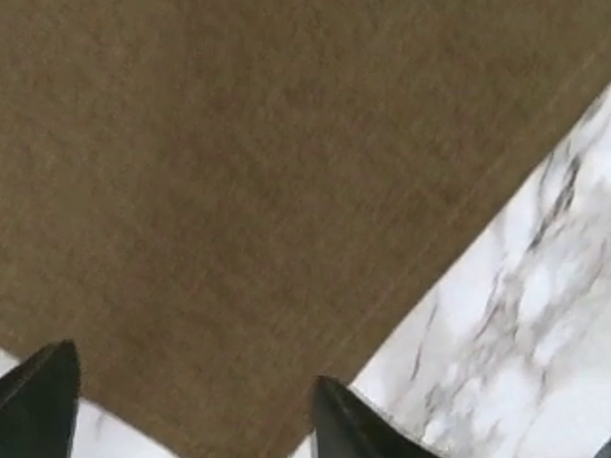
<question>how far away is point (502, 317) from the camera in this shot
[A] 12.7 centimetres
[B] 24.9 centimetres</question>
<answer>[B] 24.9 centimetres</answer>
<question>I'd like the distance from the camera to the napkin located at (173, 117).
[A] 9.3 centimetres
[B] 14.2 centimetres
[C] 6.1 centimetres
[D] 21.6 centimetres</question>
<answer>[D] 21.6 centimetres</answer>
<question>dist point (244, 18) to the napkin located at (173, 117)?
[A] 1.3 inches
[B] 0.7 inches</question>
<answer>[A] 1.3 inches</answer>
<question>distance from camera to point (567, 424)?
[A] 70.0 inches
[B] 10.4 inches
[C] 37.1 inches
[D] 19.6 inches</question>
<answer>[B] 10.4 inches</answer>
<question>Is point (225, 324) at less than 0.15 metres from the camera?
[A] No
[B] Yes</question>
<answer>[A] No</answer>
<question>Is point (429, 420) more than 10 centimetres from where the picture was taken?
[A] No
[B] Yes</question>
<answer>[B] Yes</answer>
